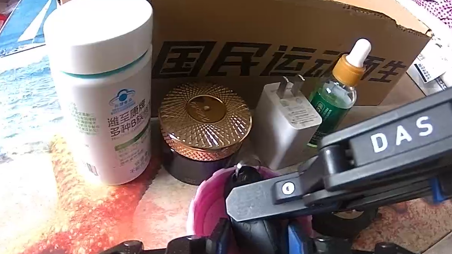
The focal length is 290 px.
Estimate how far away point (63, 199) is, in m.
0.157
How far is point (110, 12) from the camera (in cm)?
10.4
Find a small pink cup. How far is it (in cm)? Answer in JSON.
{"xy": [205, 203], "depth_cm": 15.6}
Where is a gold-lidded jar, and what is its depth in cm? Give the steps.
Pixel: (203, 123)
Opposite edges: (162, 136), (250, 128)
Apparent span = √((250 - 162)² + (136 - 128)²) = 88 px
True span ≈ 5.5 cm
Depth = focal length · true span / apparent span = 290 · 5.5 / 88 = 18.1 cm
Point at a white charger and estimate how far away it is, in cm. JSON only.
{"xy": [285, 123], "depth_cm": 18.6}
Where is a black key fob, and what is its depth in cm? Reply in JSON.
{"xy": [255, 241], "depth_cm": 13.8}
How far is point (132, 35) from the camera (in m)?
0.103
